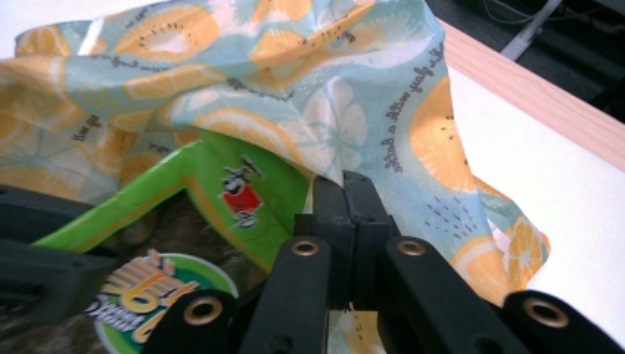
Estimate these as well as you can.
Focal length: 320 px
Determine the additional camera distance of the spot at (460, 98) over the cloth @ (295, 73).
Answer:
15.8 cm
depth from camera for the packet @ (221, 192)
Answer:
10.6 cm
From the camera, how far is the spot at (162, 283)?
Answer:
11.8 cm
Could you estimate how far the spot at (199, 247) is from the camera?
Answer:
10.7 cm
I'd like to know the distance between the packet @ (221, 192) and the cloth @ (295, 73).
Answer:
5.2 cm
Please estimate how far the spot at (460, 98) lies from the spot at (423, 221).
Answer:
20.0 cm
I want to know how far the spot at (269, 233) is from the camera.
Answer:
11.7 cm
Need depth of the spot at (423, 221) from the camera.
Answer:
11.9 cm
